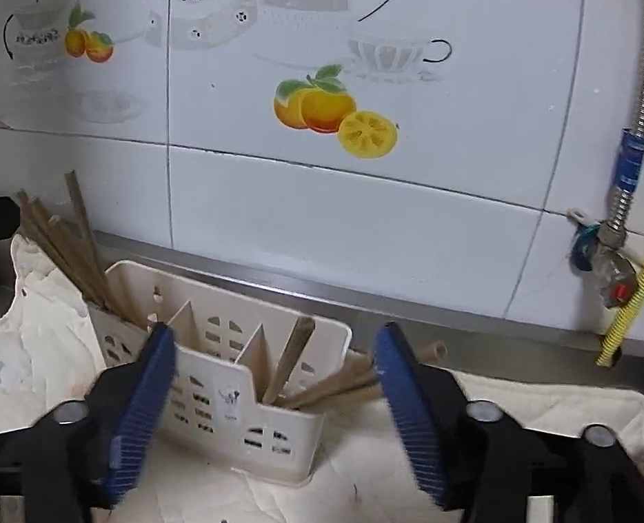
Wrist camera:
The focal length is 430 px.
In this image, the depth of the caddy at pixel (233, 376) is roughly 261 mm.
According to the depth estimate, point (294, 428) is 282 mm from the camera.
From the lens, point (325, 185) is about 348 mm away.
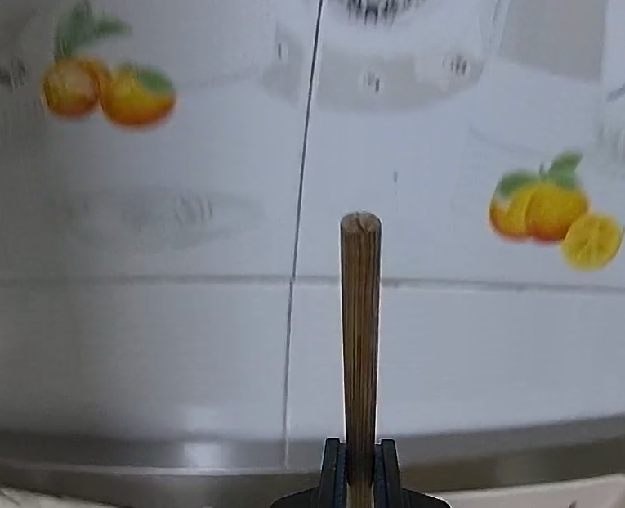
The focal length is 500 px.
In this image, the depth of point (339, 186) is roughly 244 mm.
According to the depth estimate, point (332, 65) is 220 mm from the camera.
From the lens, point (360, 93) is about 227 mm away.
